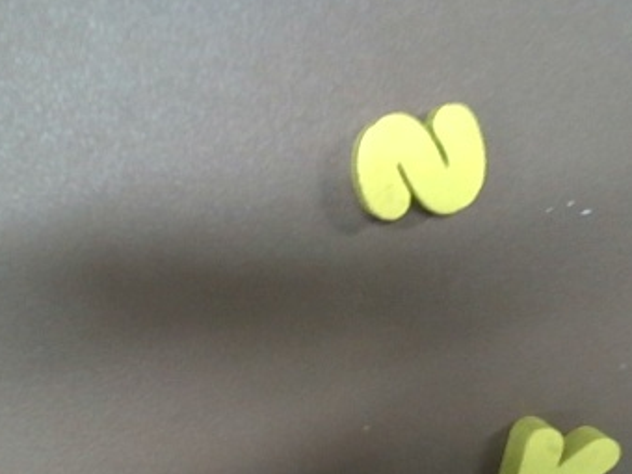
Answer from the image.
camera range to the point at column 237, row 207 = 13.8 centimeters
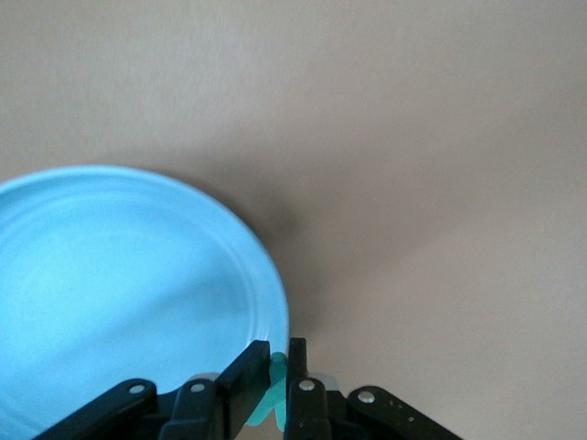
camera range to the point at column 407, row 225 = 25.0 centimeters
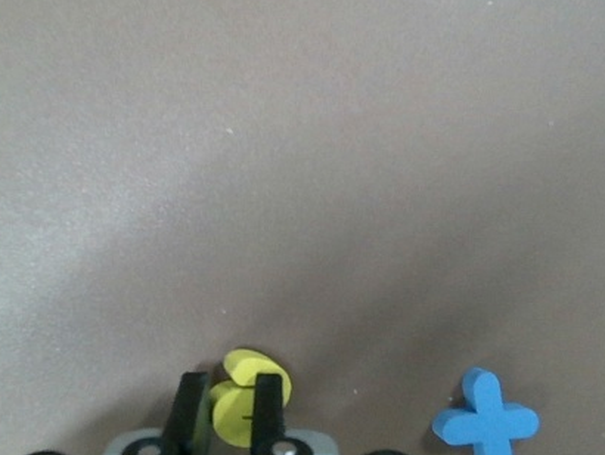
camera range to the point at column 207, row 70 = 17.3 centimeters
